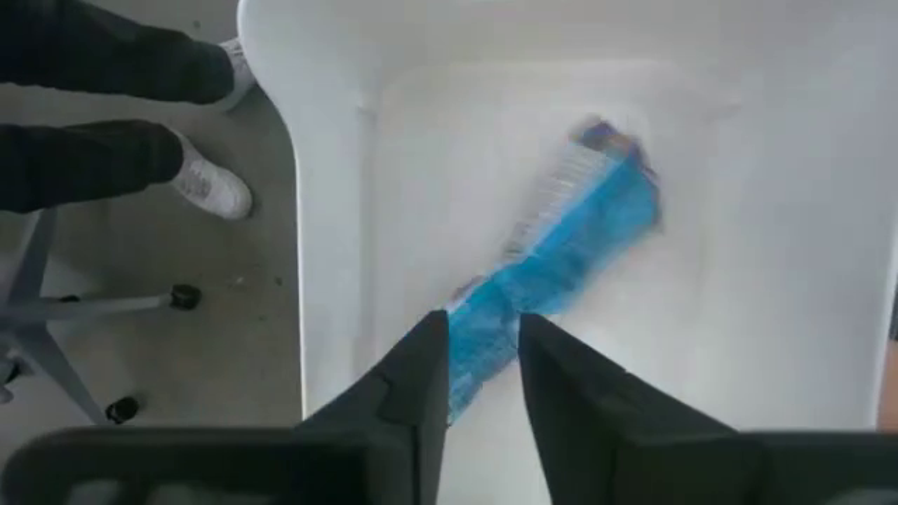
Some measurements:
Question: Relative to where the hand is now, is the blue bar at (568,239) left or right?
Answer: Right

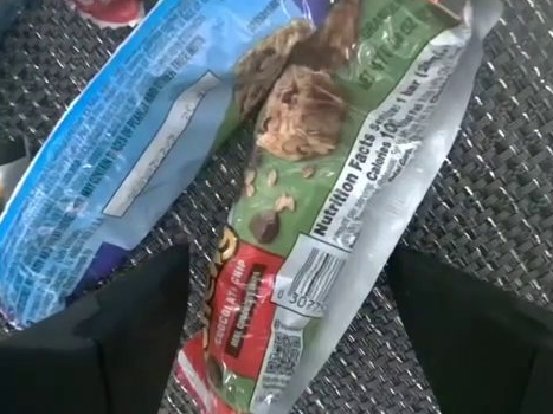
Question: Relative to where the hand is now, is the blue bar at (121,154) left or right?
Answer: Left

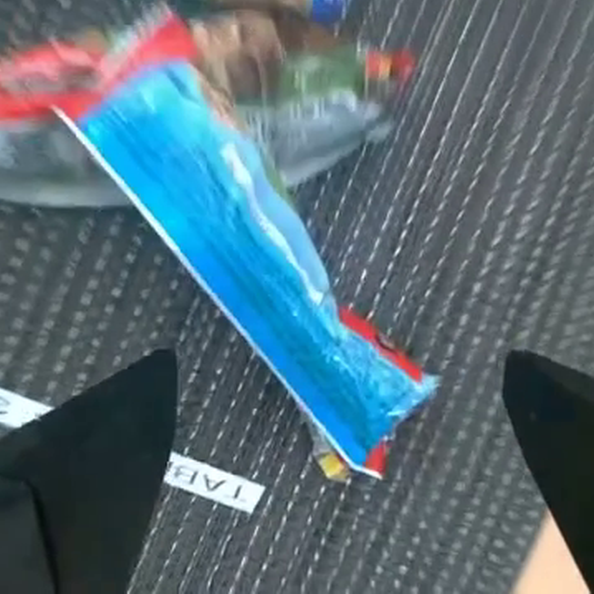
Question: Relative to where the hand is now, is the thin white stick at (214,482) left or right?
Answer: Left

